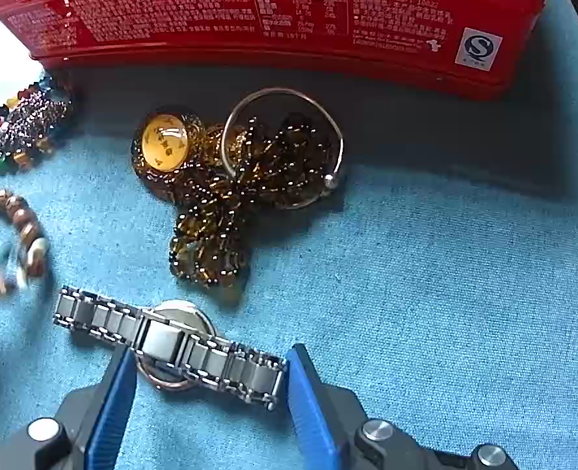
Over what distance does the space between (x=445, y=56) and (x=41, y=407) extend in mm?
210

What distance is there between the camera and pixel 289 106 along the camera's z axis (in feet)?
0.515

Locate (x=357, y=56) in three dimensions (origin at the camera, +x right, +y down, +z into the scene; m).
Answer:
(0.030, -0.070, 0.147)

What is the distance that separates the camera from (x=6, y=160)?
0.165 metres

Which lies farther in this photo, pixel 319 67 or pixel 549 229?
pixel 319 67

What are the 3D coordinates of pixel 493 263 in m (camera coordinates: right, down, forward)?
(0.074, 0.009, 0.130)

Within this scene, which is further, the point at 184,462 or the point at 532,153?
the point at 532,153

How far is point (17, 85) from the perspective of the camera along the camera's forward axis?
18.5cm

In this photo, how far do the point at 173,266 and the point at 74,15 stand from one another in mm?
123

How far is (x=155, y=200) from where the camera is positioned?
150 mm

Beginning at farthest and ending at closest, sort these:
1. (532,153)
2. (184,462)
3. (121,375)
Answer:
1. (532,153)
2. (184,462)
3. (121,375)

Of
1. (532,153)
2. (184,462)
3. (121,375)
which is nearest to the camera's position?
(121,375)

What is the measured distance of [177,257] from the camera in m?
0.137

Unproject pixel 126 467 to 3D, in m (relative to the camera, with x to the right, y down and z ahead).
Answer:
(-0.055, 0.084, 0.117)

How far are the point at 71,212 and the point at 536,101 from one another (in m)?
0.213

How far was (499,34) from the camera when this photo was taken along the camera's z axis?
0.114m

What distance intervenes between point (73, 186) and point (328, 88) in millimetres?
118

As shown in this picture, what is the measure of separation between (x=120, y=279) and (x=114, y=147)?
0.200ft

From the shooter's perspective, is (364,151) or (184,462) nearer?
(184,462)

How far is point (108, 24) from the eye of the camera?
0.478 ft

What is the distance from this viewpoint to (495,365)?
0.119 metres

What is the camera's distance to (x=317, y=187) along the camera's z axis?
0.456ft

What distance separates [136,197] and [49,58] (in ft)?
0.350
